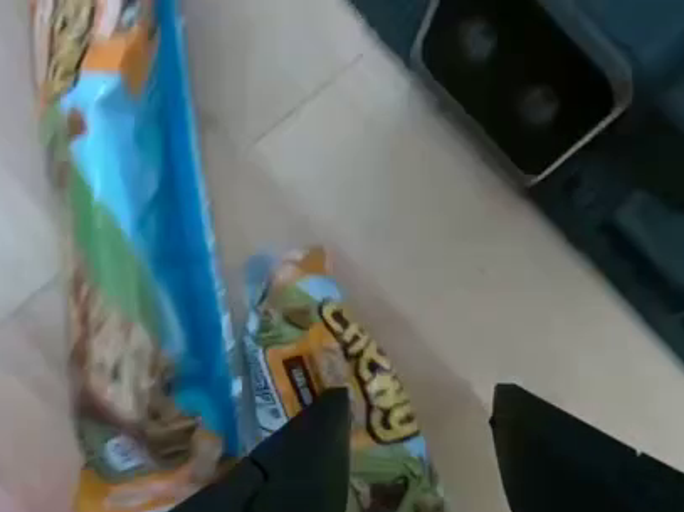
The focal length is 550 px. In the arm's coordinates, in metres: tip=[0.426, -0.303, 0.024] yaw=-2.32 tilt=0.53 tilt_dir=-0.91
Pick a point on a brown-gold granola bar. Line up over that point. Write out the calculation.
Brown-gold granola bar: at (363, 418)
Going straight down, the gripper lands at: (410, 402)
Gap right in the picture ~ -0.009 m
Gap up in the picture ~ -0.003 m
Picture right, in the arm's axes = (cos(yaw), sin(yaw)) = (cos(-2.32), sin(-2.32)) = (-0.681, -0.732)
Picture up, in the arm's axes = (-sin(yaw), cos(yaw)) = (0.732, -0.681)
Move = gap right * picture right + gap up * picture up = -0.009 * (-0.681, -0.732) + (-0.003) * (0.732, -0.681) = (0.004, 0.009) m
Goal = tip + move = (0.426, -0.303) + (0.004, 0.009) = (0.430, -0.294) m
Length of the move = sqrt(0.004**2 + 0.009**2) = 0.010 m
Lined up to begin with (within 0.02 m)? 0.010 < 0.02, so yes
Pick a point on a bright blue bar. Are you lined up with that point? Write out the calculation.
Bright blue bar: at (136, 252)
Going straight down, the gripper lands at: (410, 402)
Gap right in the picture ~ -0.056 m
Gap up in the picture ~ 0.029 m
Picture right, in the arm's axes = (cos(yaw), sin(yaw)) = (cos(-2.32), sin(-2.32)) = (-0.681, -0.732)
Picture up, in the arm's axes = (-sin(yaw), cos(yaw)) = (0.732, -0.681)
Move = gap right * picture right + gap up * picture up = -0.056 * (-0.681, -0.732) + 0.029 * (0.732, -0.681) = (0.059, 0.021) m
Goal = tip + move = (0.426, -0.303) + (0.059, 0.021) = (0.485, -0.282) m
Length of the move = sqrt(0.059**2 + 0.021**2) = 0.063 m
Lined up (within 0.02 m)? 0.063 >= 0.02, so no
